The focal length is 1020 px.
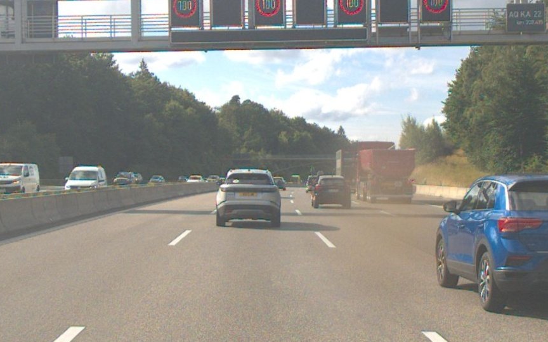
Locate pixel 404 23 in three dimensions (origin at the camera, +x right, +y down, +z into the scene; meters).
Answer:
(5.96, -6.43, 46.86)

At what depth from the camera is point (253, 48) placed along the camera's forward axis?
159 ft

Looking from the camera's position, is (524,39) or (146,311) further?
(524,39)

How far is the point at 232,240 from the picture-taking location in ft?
77.8

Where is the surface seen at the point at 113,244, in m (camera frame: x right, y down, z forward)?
(-3.50, 1.52, 22.28)

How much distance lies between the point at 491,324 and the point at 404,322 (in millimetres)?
891

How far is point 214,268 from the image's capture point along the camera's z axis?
16.9 m

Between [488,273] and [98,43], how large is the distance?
1488 inches

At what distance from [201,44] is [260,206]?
1975cm

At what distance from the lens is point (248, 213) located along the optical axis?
93.1ft

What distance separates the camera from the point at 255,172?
94.3 feet

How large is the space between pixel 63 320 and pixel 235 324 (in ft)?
5.78

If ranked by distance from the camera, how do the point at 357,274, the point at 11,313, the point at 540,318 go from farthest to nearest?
the point at 357,274 → the point at 11,313 → the point at 540,318

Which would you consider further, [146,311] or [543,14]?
[543,14]

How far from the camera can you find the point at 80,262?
17.7 m

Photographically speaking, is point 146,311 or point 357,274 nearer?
point 146,311

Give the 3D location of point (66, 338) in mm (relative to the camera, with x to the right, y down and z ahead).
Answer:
(-1931, 1483, 9505)

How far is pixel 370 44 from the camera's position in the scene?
47102mm

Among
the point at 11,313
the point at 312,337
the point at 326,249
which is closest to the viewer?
the point at 312,337

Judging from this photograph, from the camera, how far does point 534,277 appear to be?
1023 cm

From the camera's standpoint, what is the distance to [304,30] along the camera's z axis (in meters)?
46.8

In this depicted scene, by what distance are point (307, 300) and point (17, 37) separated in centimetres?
3759

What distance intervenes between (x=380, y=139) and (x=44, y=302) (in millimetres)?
56109
